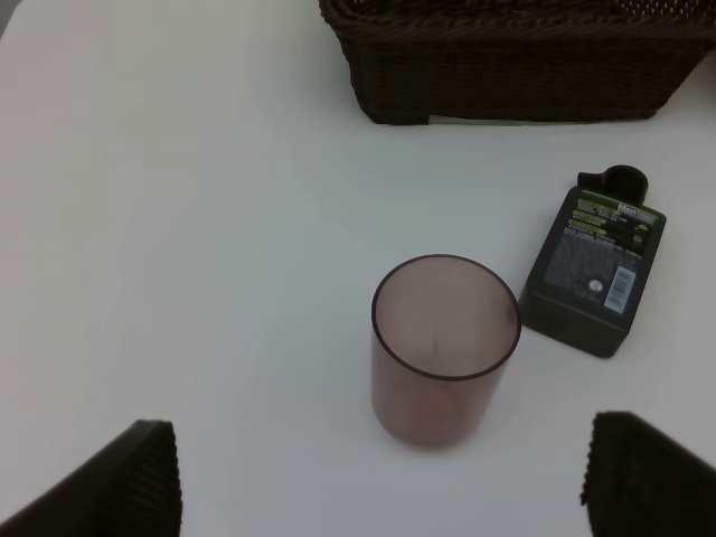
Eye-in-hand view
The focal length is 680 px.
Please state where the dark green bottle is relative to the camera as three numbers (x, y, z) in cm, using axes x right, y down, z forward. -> 13.3, -0.1, 39.6
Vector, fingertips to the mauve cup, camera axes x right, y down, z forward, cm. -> 4.1, 1.1, 24.1
